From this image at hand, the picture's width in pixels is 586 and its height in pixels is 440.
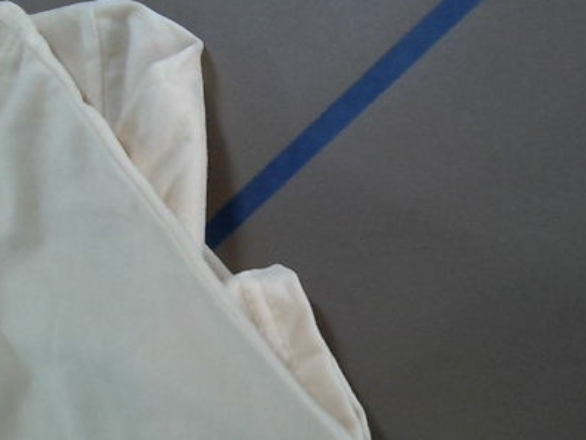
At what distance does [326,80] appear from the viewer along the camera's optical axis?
246 millimetres

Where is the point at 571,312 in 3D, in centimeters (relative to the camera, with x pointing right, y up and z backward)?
(8.6, -2.9, -20.6)

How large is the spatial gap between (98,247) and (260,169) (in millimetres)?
64

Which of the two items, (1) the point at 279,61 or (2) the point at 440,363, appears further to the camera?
(1) the point at 279,61

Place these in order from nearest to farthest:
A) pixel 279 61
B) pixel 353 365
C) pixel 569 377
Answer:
1. pixel 569 377
2. pixel 353 365
3. pixel 279 61

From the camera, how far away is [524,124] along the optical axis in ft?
0.722

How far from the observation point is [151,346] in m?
0.232

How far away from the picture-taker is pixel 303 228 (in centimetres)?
24.0

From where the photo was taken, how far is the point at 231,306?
22.4 cm

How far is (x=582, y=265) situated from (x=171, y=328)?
0.439ft

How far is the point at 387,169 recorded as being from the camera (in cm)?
23.3

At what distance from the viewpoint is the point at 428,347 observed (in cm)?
21.9

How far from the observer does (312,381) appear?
0.221 m

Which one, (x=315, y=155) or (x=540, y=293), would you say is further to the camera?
(x=315, y=155)

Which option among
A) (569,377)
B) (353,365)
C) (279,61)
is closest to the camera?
(569,377)

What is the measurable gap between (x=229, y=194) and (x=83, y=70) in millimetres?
80

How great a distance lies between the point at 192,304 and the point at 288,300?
0.104ft

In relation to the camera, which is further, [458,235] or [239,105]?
[239,105]

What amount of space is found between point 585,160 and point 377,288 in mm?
79

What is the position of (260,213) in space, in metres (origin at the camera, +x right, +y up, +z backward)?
(-0.012, 0.002, -0.246)

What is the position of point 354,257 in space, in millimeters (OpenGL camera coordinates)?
(21, -13, -232)

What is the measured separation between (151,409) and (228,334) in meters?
0.037

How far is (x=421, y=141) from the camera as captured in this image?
23.1cm
